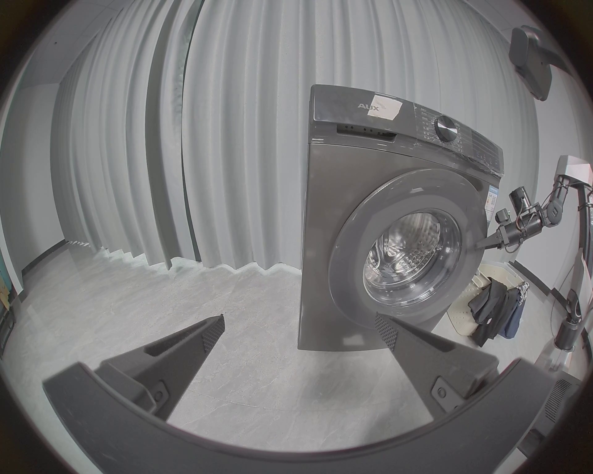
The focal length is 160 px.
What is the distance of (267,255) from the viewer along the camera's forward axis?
1.05 meters

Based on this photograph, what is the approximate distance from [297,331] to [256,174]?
0.82m

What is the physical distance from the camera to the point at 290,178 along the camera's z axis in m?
0.84

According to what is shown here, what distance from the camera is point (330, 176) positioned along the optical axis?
303 mm

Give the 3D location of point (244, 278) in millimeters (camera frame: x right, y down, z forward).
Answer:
(-339, 276, 998)

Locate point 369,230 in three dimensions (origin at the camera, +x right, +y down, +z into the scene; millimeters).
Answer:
(151, -13, 317)

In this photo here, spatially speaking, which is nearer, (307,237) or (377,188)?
(377,188)

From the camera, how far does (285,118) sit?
718 millimetres

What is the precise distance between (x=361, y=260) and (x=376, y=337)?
1.282 ft

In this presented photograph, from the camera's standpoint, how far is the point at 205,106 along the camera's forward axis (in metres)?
0.67

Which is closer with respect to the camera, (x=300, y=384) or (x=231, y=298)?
(x=300, y=384)

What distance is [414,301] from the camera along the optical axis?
40.7 cm

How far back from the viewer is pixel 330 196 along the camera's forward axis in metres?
0.32

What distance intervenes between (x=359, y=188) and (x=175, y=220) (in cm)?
114.9

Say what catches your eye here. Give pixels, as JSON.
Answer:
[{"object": "cream laundry basket", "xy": [460, 311]}]

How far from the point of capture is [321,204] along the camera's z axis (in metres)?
0.33

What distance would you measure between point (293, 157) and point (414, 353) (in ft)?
2.88

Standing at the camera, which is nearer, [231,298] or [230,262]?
[231,298]
